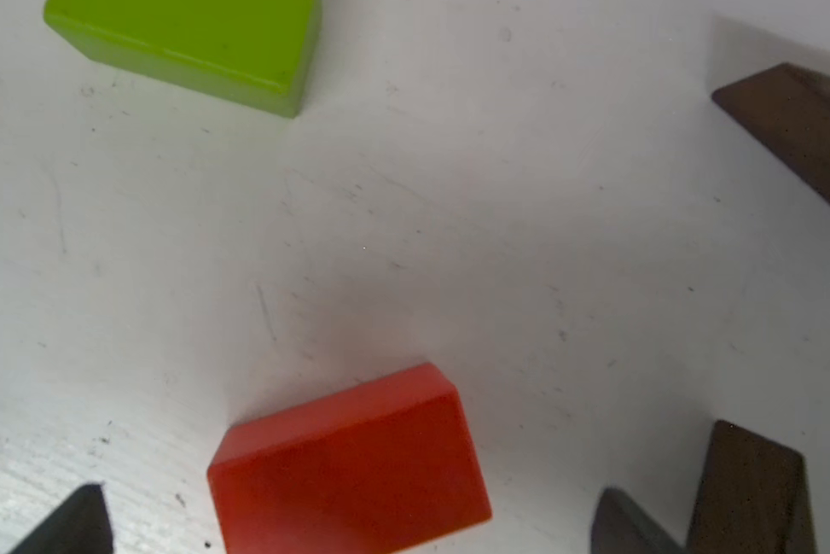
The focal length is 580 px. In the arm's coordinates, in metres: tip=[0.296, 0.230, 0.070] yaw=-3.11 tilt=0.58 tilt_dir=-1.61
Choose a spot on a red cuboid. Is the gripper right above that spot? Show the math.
Red cuboid: pixel (351, 486)
Where the gripper would land: (329, 456)
Error right in the picture: about 0.005 m
Error up in the picture: about -0.006 m
Picture right, in the arm's axes = (cos(yaw), sin(yaw)) = (cos(-3.11), sin(-3.11)) = (-1.000, -0.032)
Picture up, in the arm's axes = (-sin(yaw), cos(yaw)) = (0.032, -1.000)
Move = error right * picture right + error up * picture up = 0.005 * (-1.000, -0.032) + (-0.006) * (0.032, -1.000) = (-0.005, 0.006) m
Goal = tip + move = (0.296, 0.230) + (-0.005, 0.006) = (0.291, 0.236) m
Length of the move = sqrt((-0.005)^2 + 0.006^2) = 0.008 m
Lined up (within 0.02 m)? 0.008 < 0.02, so yes
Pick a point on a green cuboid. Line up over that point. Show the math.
Green cuboid: pixel (185, 11)
Where the gripper would land: (329, 456)
Error right in the picture: about -0.035 m
Error up in the picture: about 0.095 m
Picture right, in the arm's axes = (cos(yaw), sin(yaw)) = (cos(-3.11), sin(-3.11)) = (-1.000, -0.032)
Picture up, in the arm's axes = (-sin(yaw), cos(yaw)) = (0.032, -1.000)
Move = error right * picture right + error up * picture up = -0.035 * (-1.000, -0.032) + 0.095 * (0.032, -1.000) = (0.038, -0.094) m
Goal = tip + move = (0.296, 0.230) + (0.038, -0.094) = (0.334, 0.136) m
Length of the move = sqrt(0.038^2 + (-0.094)^2) = 0.101 m
Lined up before moving (within 0.02 m)? 0.101 >= 0.02, so no
